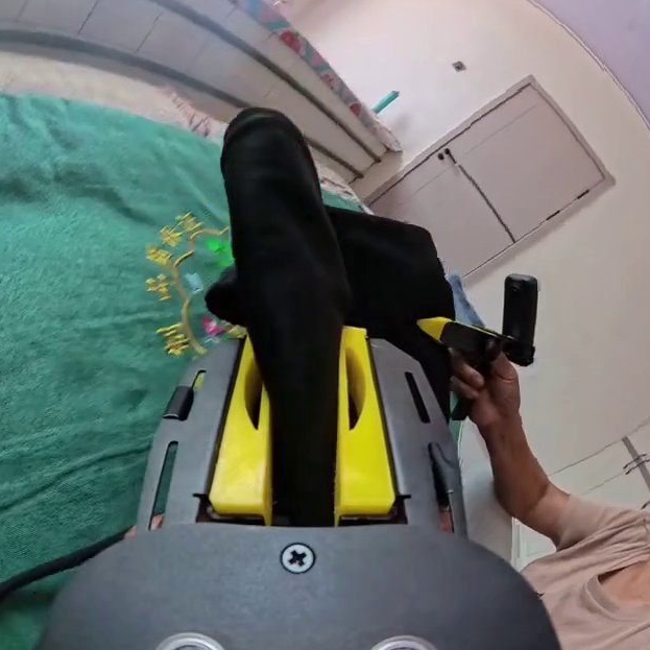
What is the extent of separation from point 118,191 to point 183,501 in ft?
1.352

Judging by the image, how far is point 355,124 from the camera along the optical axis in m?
2.162

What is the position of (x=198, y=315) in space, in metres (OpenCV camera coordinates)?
(-0.150, -0.012, 0.330)

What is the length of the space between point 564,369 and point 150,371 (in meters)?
3.833

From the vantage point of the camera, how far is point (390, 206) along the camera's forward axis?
3083 millimetres

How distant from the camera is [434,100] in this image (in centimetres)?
256.5

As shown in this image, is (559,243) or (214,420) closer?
(214,420)

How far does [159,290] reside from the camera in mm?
302

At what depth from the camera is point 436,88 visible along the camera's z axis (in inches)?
98.77

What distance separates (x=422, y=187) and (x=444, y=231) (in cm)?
53.2

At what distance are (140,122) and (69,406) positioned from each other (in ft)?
1.635

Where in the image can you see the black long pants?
(284, 240)

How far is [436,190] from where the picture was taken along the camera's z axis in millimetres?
2839

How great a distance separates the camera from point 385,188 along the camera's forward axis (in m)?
3.050

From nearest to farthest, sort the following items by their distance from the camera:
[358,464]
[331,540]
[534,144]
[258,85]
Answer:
1. [331,540]
2. [358,464]
3. [258,85]
4. [534,144]

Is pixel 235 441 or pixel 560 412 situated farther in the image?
pixel 560 412

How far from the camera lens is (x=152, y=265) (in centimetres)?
31.3

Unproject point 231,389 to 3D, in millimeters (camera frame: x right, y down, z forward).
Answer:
(-30, 21, 90)
